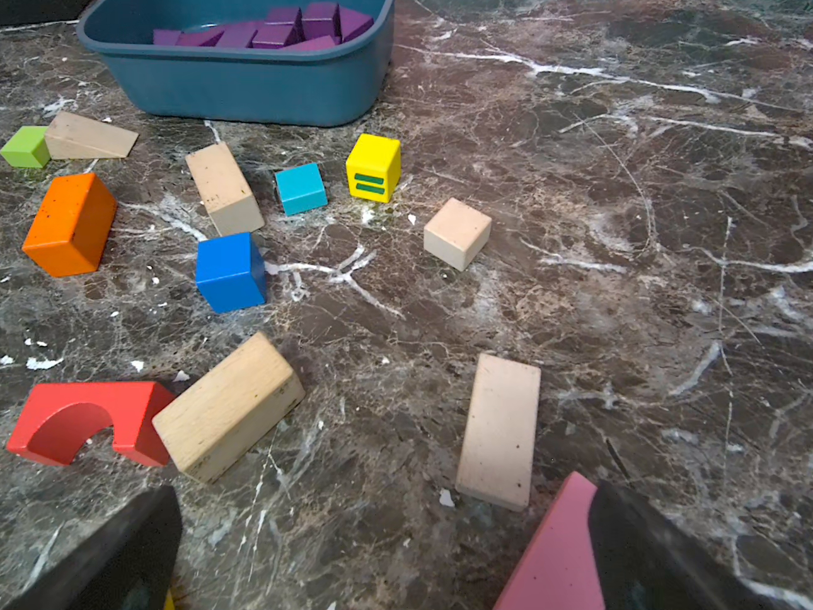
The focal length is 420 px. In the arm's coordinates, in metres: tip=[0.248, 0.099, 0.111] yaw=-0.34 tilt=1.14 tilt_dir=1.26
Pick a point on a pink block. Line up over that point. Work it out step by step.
Pink block: at (553, 603)
Going straight down, the gripper lands at: (393, 570)
Gap right in the image ≈ 0.059 m
Gap up in the image ≈ -0.011 m
Image right, in the arm's axes = (cos(yaw), sin(yaw)) = (cos(-0.34), sin(-0.34)) = (0.943, -0.333)
Image up, in the arm's axes = (-sin(yaw), cos(yaw)) = (0.333, 0.943)
Move = gap right * image right + gap up * image up = 0.059 * (0.943, -0.333) + (-0.011) * (0.333, 0.943) = (0.052, -0.030) m
New position = tip + move = (0.248, 0.099) + (0.052, -0.030) = (0.300, 0.069) m
Length of the move = sqrt(0.052^2 + (-0.030)^2) = 0.060 m
Lined up to begin with (within 0.02 m)? 0.060 >= 0.02, so no
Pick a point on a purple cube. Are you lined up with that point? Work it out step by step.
Purple cube: at (275, 36)
Going straight down, the gripper lands at: (393, 570)
Gap right in the image ≈ -0.095 m
Gap up in the image ≈ 0.356 m
Image right, in the arm's axes = (cos(yaw), sin(yaw)) = (cos(-0.34), sin(-0.34)) = (0.943, -0.333)
Image up, in the arm's axes = (-sin(yaw), cos(yaw)) = (0.333, 0.943)
Move = gap right * image right + gap up * image up = -0.095 * (0.943, -0.333) + 0.356 * (0.333, 0.943) = (0.029, 0.367) m
New position = tip + move = (0.248, 0.099) + (0.029, 0.367) = (0.277, 0.466) m
Length of the move = sqrt(0.029^2 + 0.367^2) = 0.368 m
Lined up (within 0.02 m)? 0.368 >= 0.02, so no
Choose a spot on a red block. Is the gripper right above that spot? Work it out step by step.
Red block: at (69, 411)
Going straight down, the gripper lands at: (393, 570)
Gap right in the image ≈ -0.150 m
Gap up in the image ≈ 0.054 m
Image right, in the arm's axes = (cos(yaw), sin(yaw)) = (cos(-0.34), sin(-0.34)) = (0.943, -0.333)
Image up, in the arm's axes = (-sin(yaw), cos(yaw)) = (0.333, 0.943)
Move = gap right * image right + gap up * image up = -0.150 * (0.943, -0.333) + 0.054 * (0.333, 0.943) = (-0.123, 0.101) m
New position = tip + move = (0.248, 0.099) + (-0.123, 0.101) = (0.125, 0.200) m
Length of the move = sqrt((-0.123)^2 + 0.101^2) = 0.159 m
Lined up (within 0.02 m)? 0.159 >= 0.02, so no
